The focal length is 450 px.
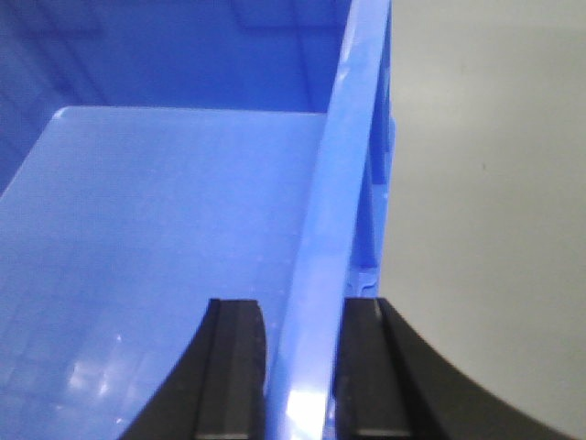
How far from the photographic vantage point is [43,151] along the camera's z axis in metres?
0.395

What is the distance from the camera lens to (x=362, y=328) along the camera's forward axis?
0.102 m

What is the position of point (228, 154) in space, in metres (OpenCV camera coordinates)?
(-0.051, -0.040, 0.357)

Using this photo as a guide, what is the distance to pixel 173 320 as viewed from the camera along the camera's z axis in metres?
0.291

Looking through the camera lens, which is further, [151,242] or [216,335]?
[151,242]

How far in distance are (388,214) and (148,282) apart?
25.5 centimetres

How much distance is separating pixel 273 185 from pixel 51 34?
0.218 metres

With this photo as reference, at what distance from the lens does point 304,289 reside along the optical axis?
9.9 centimetres

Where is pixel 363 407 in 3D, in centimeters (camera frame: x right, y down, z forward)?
(1.2, 3.5, 8.0)

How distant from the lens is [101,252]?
0.335m

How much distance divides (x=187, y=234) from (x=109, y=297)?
0.216 ft

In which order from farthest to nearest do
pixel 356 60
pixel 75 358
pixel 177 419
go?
pixel 75 358, pixel 356 60, pixel 177 419

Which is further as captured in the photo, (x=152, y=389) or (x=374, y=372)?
(x=152, y=389)

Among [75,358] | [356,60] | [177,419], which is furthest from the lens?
[75,358]

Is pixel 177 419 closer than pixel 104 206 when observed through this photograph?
Yes

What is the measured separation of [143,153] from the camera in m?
0.364

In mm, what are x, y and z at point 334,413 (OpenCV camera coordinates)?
(10, 48, 105)

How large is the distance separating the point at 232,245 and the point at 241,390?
0.243 meters

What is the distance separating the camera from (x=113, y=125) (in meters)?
0.386

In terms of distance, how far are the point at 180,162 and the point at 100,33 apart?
12.8 cm

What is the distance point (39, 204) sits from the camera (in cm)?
37.9

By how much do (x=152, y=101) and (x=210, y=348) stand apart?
1.014 ft

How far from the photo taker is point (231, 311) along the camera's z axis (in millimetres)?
106
